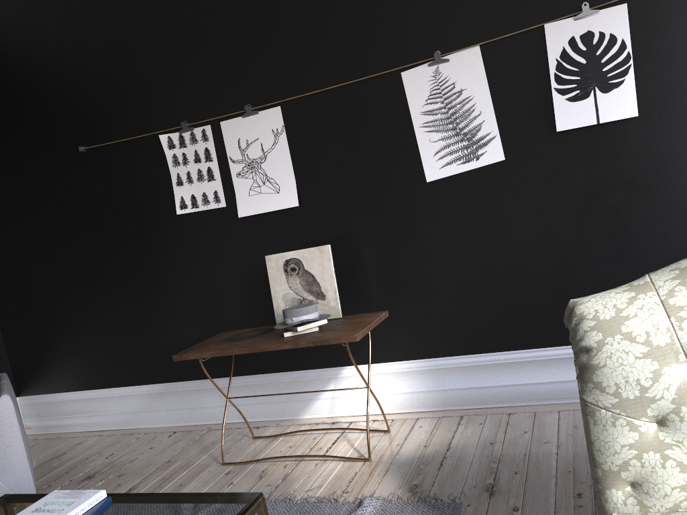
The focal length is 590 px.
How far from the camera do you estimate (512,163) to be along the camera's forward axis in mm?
3356

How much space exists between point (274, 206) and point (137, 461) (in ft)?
6.22

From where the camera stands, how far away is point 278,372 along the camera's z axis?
4121 millimetres

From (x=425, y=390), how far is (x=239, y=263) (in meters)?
1.51

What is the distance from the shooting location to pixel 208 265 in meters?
4.18

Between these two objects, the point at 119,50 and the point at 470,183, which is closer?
the point at 470,183

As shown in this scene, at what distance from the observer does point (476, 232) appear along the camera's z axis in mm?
3489

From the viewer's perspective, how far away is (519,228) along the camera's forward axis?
11.2 feet

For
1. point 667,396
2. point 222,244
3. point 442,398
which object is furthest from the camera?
point 222,244

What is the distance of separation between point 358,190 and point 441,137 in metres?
0.60

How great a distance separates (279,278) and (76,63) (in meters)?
2.27

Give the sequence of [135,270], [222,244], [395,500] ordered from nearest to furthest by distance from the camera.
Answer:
[395,500]
[222,244]
[135,270]

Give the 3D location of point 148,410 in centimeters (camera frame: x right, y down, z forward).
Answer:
(-149, 108, 455)

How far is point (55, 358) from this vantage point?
4839 mm

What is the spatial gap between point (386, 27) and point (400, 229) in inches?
46.8

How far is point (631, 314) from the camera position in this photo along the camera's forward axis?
1.61 m

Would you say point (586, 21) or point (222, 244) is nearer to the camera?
point (586, 21)

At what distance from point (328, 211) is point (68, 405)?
9.23 feet

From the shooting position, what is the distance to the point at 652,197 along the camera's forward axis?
314cm

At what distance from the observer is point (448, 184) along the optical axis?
3.50m

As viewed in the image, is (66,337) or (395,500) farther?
(66,337)

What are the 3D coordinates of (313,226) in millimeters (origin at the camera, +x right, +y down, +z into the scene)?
(-193, -274, 3846)

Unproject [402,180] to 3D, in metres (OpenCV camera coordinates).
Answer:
(0.36, -0.54, 3.59)
